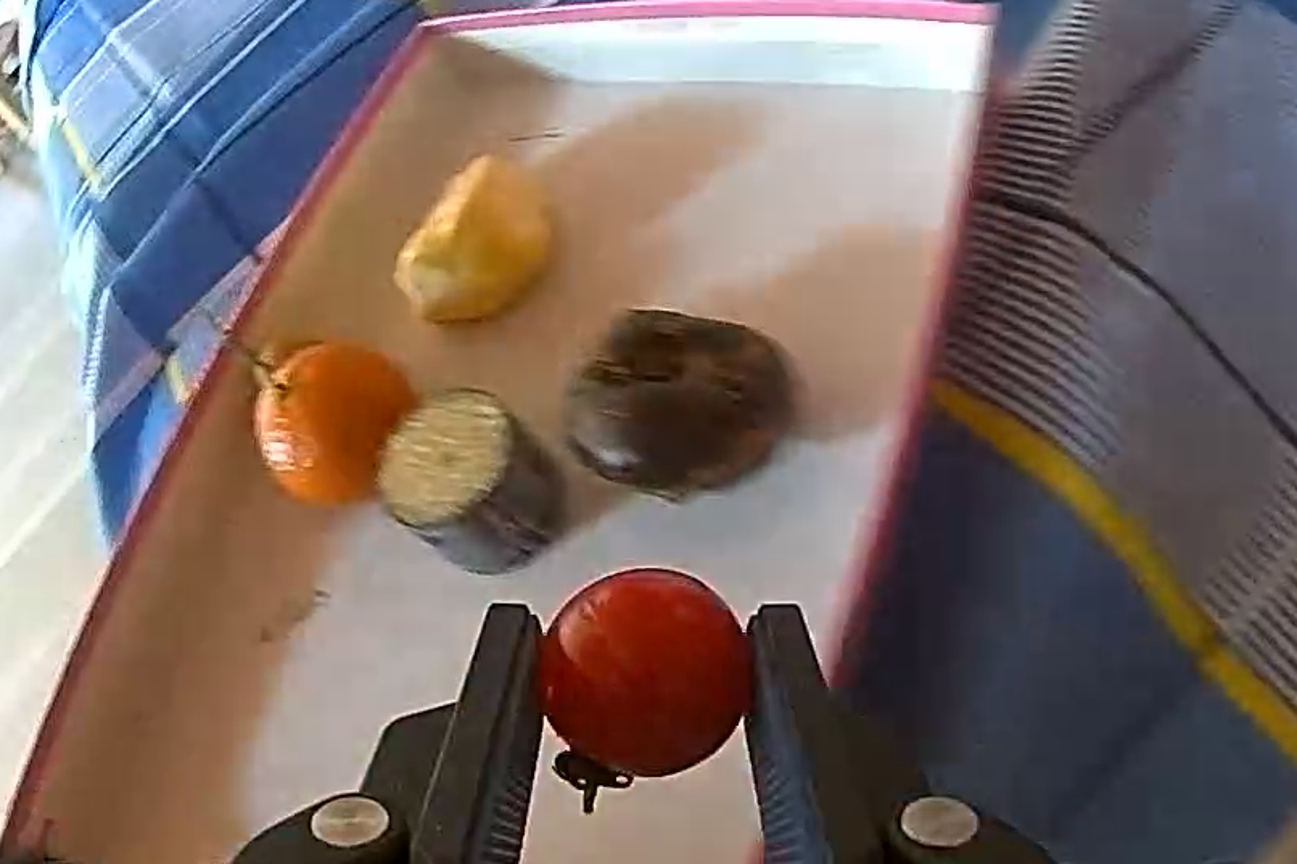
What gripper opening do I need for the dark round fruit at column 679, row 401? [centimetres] 4.7 centimetres
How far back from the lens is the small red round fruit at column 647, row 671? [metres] Roughly 0.109 metres.
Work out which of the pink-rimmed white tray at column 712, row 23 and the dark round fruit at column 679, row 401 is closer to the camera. The dark round fruit is closest.
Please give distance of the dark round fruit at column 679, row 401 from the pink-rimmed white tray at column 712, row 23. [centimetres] About 12.4 centimetres.
